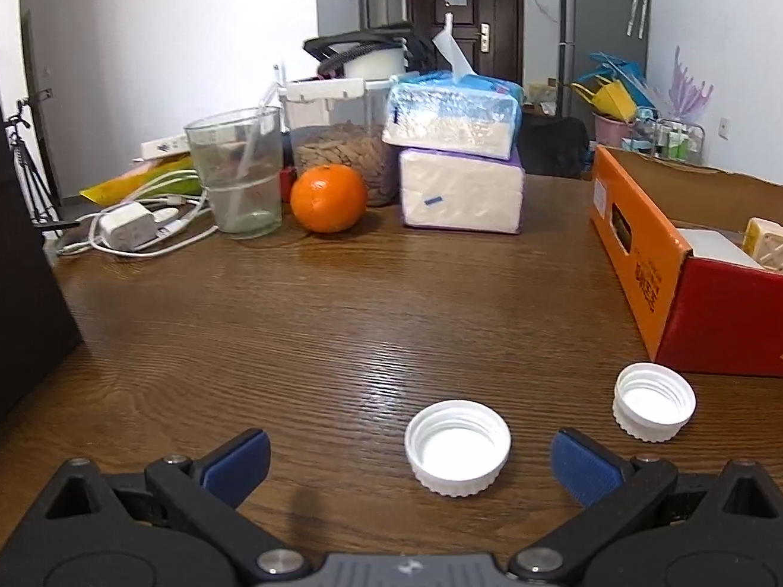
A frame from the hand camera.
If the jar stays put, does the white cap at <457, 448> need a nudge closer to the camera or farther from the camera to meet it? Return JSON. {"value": "farther"}
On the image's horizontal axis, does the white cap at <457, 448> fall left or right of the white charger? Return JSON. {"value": "right"}
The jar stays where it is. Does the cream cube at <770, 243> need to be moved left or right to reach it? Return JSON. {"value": "left"}
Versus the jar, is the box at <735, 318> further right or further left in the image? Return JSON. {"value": "right"}
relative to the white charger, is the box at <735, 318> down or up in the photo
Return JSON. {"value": "down"}
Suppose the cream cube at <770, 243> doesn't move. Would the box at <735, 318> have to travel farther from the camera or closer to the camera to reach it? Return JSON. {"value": "farther"}
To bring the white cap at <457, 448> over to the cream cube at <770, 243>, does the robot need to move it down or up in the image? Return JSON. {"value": "up"}
